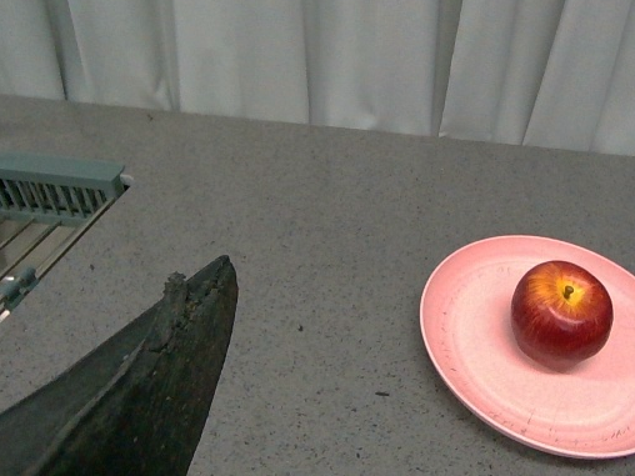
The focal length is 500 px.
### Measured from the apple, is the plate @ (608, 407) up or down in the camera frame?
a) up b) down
b

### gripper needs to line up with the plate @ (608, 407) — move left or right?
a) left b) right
b

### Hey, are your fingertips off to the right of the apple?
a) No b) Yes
a

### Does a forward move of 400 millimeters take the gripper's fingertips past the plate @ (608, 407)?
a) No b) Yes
b

